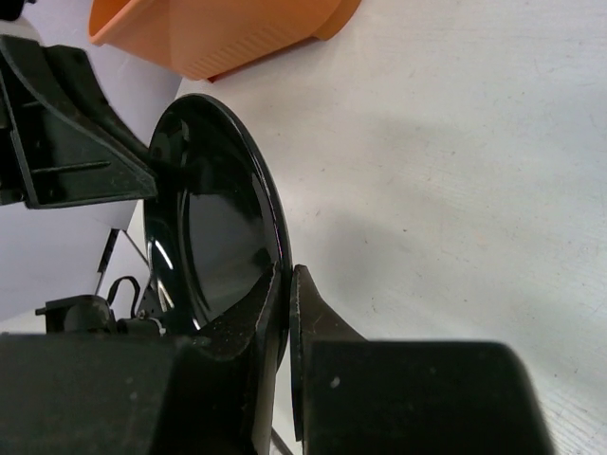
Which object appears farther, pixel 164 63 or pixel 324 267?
pixel 164 63

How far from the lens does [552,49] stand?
0.245 m

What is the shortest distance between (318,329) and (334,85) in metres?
0.355

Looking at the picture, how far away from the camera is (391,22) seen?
351 millimetres

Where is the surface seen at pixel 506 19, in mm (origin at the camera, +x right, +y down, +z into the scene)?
(150, -158, 271)

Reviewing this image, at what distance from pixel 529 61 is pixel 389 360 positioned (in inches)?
11.71

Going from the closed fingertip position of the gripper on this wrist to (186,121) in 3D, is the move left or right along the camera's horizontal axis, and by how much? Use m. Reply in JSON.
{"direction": "left", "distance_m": 0.054}

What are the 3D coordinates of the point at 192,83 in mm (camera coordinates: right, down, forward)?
(-196, -262, 647)

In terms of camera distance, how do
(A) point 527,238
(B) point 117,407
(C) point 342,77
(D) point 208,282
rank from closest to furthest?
(B) point 117,407 < (D) point 208,282 < (A) point 527,238 < (C) point 342,77

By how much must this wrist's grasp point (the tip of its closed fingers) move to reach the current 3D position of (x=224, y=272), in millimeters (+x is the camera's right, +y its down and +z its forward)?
(-36, 4, 49)

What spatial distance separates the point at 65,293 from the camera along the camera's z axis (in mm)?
731

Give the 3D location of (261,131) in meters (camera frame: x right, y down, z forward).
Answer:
(-0.053, -0.128, 0.467)

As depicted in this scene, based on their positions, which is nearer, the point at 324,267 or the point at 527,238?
the point at 527,238

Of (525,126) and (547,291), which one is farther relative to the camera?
(525,126)

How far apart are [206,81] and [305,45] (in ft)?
0.776

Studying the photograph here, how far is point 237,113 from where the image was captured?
518 millimetres

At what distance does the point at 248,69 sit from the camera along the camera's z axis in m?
0.519

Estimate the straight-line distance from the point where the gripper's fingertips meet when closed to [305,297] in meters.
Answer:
0.044

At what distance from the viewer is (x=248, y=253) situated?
181 mm

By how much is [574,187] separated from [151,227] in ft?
0.854

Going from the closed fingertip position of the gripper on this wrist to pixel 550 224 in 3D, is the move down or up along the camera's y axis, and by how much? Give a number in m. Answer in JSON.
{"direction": "up", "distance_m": 0.022}

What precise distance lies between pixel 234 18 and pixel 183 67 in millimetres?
174

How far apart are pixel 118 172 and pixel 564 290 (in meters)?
0.274

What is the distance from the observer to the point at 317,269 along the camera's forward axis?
13.96 inches

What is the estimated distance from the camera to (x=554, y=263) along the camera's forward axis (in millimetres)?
221

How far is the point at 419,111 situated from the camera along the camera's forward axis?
0.309m

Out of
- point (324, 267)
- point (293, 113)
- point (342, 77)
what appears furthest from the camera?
point (293, 113)
